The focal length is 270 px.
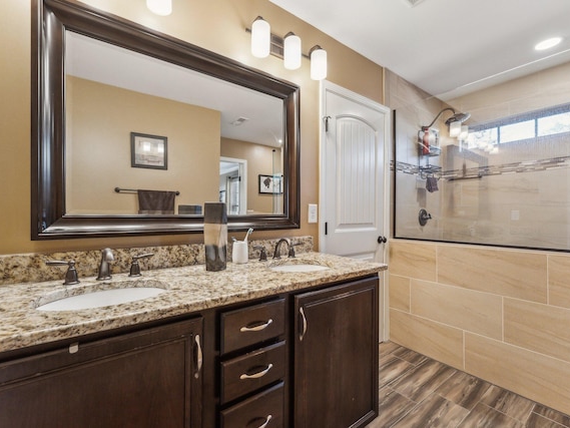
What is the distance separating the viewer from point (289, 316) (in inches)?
42.9

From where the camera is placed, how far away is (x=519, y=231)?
204cm

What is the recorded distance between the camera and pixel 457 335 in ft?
6.69

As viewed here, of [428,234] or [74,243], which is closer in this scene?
[74,243]

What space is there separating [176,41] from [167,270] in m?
1.11

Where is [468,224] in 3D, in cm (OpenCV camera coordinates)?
(154, 8, 232)

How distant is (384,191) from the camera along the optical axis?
2410mm

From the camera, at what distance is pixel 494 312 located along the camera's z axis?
1.87 metres

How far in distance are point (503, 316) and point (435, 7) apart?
203 centimetres

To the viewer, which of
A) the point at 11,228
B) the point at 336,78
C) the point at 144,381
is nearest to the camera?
the point at 144,381

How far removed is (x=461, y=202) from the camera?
247cm

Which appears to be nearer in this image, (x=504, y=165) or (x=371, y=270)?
(x=371, y=270)

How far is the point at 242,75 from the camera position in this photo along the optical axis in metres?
1.58

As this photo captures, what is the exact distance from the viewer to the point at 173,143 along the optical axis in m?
1.33

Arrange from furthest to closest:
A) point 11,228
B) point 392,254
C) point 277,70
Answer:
point 392,254 > point 277,70 > point 11,228

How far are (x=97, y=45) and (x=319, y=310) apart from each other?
4.88 ft

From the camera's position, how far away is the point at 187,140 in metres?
1.39

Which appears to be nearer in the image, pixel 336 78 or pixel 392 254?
pixel 336 78

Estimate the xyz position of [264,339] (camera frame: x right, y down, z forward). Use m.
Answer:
(-0.08, 0.46, 1.00)

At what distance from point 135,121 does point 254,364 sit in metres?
1.16

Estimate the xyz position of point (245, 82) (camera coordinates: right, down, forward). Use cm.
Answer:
(-23, -78, 161)

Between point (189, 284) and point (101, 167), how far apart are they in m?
0.65

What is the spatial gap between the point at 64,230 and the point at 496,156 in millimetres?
2947
